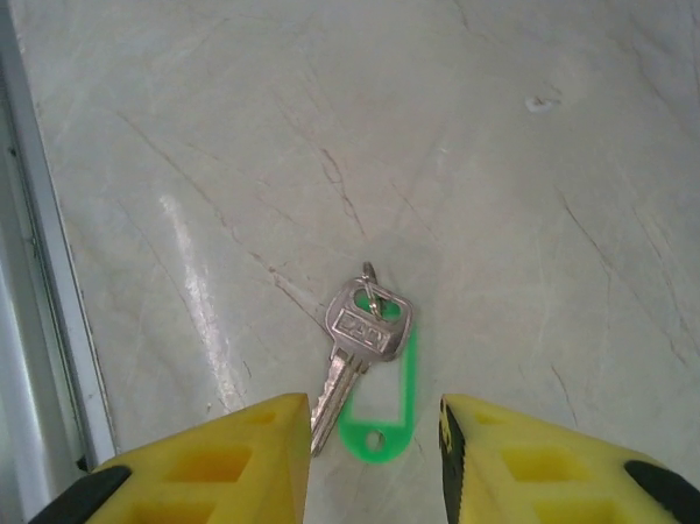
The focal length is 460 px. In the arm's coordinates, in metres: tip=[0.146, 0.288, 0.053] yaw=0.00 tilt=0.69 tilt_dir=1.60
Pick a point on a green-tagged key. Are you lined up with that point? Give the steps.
Green-tagged key: pixel (359, 335)
Going straight down, the gripper lands at: (378, 398)
Offset right in the image ≈ -0.005 m
Offset up in the image ≈ 0.018 m
Image right, in the arm's axes = (cos(yaw), sin(yaw)) = (cos(0.00), sin(0.00)) = (1.000, 0.000)
Image up, in the arm's axes = (-sin(yaw), cos(yaw)) = (0.000, 1.000)
Move = offset right * image right + offset up * image up = -0.005 * (1.000, 0.000) + 0.018 * (0.000, 1.000) = (-0.005, 0.018) m
Target = tip + move = (0.146, 0.288) + (-0.005, 0.018) = (0.141, 0.306) m
Length of the move = sqrt((-0.005)^2 + 0.018^2) = 0.019 m
Lined up (within 0.02 m)? 0.019 < 0.02, so yes
